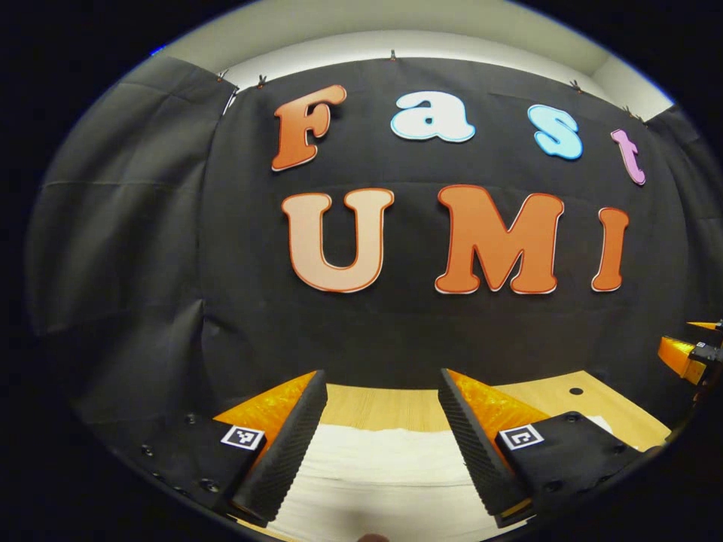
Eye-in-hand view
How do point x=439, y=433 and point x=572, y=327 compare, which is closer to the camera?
Point x=439, y=433.
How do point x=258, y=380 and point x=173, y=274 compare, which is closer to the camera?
Point x=173, y=274.
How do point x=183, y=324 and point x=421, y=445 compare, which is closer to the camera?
Point x=421, y=445.
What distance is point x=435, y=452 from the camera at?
358 mm.
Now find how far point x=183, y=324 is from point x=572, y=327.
1204 mm.
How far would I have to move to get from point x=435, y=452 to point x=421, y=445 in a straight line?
40 mm.
